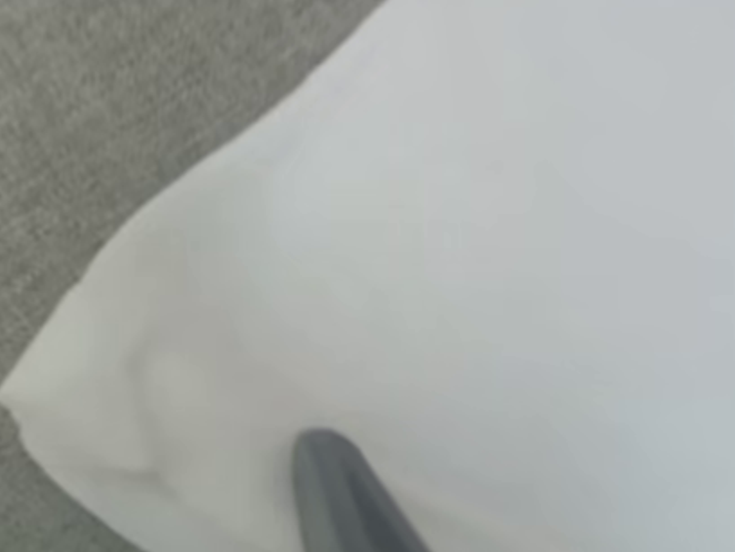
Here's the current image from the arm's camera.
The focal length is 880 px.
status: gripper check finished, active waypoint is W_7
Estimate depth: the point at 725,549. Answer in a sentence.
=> Its depth is about 4.3 in.
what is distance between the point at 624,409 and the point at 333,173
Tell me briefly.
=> Around 1.8 in, point to point.
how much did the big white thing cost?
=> i can't tell its price from the photo.
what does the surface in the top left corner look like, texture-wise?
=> grey, fine and grainy
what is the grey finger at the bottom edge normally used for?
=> gripping and picking things up
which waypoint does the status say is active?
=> the active waypoint is W_7.
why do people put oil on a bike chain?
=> it cuts down friction and helps stop rust.
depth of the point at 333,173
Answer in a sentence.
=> I'd say 4.5 in.
